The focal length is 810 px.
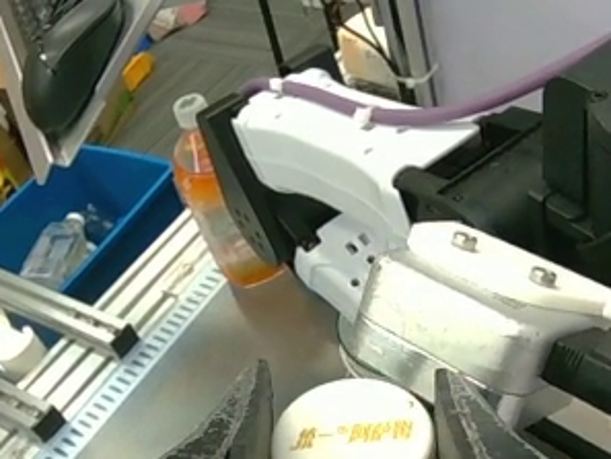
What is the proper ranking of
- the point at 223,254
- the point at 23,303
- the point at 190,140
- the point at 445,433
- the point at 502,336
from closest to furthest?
the point at 445,433, the point at 502,336, the point at 190,140, the point at 223,254, the point at 23,303

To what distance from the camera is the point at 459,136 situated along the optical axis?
1.106 ft

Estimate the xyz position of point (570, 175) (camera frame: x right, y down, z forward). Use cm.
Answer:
(8.1, -1.6, 24.2)

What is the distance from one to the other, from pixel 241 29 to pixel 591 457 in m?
2.861

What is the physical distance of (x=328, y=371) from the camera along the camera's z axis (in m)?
0.738

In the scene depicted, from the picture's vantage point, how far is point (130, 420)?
760 mm

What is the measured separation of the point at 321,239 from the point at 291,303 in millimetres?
315

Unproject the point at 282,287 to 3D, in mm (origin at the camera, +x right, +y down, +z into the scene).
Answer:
(-22, 60, 833)

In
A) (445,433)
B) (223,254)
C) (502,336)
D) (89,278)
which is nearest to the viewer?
(445,433)

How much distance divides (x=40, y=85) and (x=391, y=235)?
0.936ft

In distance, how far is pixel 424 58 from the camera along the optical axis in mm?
719

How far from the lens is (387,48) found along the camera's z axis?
0.724 meters

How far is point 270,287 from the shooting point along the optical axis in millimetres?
838

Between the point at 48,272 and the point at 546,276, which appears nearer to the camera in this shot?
the point at 546,276

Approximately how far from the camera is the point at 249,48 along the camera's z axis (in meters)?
2.820

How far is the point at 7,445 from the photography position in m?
0.781

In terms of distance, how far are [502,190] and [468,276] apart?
0.474 ft

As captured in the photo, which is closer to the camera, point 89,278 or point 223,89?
point 89,278

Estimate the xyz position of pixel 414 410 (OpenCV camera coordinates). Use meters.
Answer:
(0.019, 0.031, 0.137)

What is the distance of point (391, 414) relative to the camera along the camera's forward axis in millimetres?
137

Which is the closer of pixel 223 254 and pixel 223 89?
pixel 223 254

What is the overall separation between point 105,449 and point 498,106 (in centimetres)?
54.7

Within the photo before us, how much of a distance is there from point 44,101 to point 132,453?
0.346m
